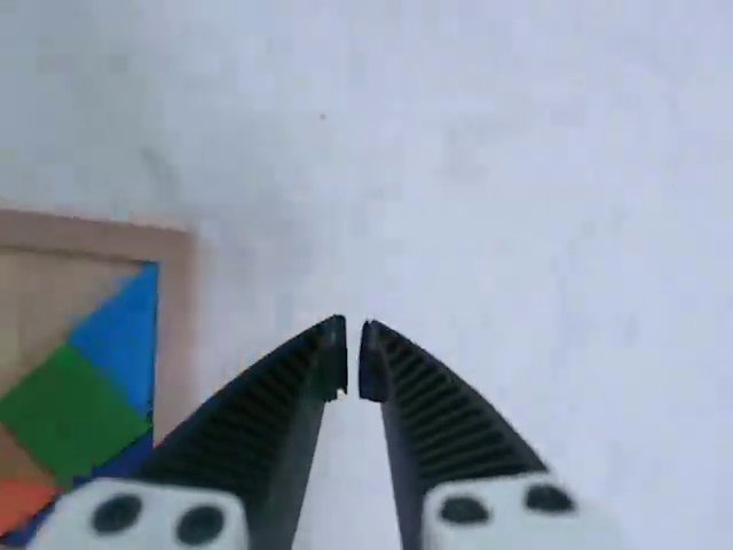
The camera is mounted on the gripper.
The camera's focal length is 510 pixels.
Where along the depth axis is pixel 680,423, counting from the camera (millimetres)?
Relative to the camera, pixel 680,423 sits at a depth of 161 mm.
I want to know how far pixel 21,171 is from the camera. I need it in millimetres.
Pixel 21,171 is at a depth of 150 mm.
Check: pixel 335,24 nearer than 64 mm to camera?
nope
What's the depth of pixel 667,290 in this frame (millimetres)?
The camera is separated from pixel 667,290 by 153 mm.
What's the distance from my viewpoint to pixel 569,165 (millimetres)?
Pixel 569,165 is at a depth of 147 mm.
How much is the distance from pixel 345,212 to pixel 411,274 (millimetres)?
Pixel 345,212 and pixel 411,274 sit about 27 mm from each other.
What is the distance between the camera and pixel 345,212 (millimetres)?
Relative to the camera, pixel 345,212 sits at a depth of 151 mm.
